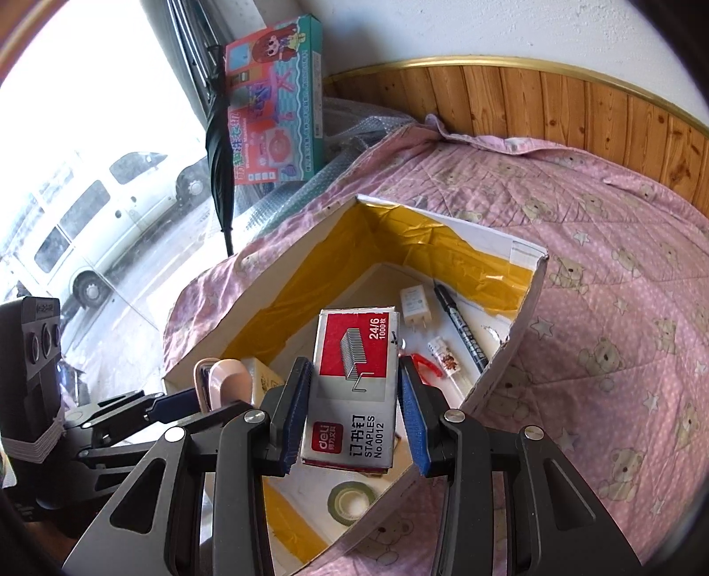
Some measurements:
Locate a folded black umbrella with one point.
(x=220, y=146)

What's the distance to point (x=464, y=355) from the camera position?
26.8 cm

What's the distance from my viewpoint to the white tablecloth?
white tablecloth not visible

